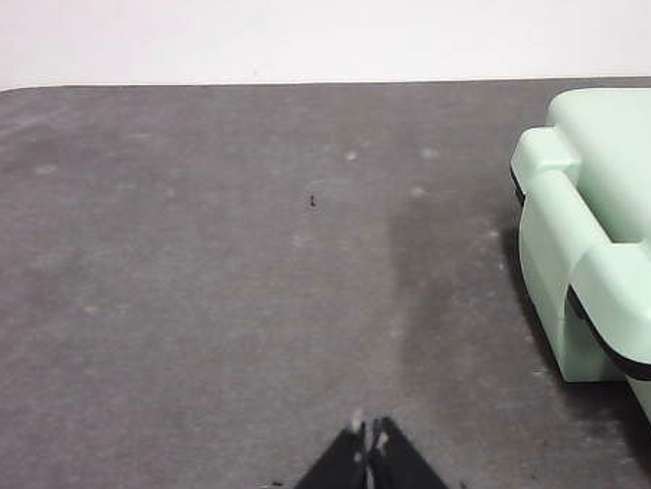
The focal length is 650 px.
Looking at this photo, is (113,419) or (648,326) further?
(113,419)

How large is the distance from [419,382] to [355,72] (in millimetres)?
465

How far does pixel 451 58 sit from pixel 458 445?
1.671 feet

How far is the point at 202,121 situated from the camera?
612mm

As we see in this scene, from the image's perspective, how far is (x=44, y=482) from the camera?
262 mm

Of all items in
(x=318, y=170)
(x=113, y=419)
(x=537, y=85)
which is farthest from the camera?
(x=537, y=85)

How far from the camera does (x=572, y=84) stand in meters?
0.671

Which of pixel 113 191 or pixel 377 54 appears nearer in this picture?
pixel 113 191

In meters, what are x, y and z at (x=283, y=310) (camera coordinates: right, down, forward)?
(-0.022, 0.036, 0.352)

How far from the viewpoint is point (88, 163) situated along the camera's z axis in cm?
53.2

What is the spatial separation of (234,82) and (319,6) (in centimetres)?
11.7

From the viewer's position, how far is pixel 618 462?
253 mm

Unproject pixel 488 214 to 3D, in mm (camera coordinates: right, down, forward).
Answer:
(110, -21, 437)

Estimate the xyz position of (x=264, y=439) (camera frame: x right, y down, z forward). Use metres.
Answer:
(-0.026, 0.082, 0.275)

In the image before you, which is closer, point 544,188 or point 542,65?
point 544,188

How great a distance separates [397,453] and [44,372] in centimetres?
26.2

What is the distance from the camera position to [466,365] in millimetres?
307

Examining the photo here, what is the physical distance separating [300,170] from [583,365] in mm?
287

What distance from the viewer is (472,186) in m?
0.473

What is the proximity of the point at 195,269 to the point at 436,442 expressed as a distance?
0.615ft

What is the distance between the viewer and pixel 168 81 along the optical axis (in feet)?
2.300

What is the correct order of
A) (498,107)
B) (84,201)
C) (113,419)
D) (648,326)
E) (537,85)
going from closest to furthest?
1. (648,326)
2. (113,419)
3. (84,201)
4. (498,107)
5. (537,85)

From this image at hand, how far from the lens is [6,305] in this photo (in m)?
0.369
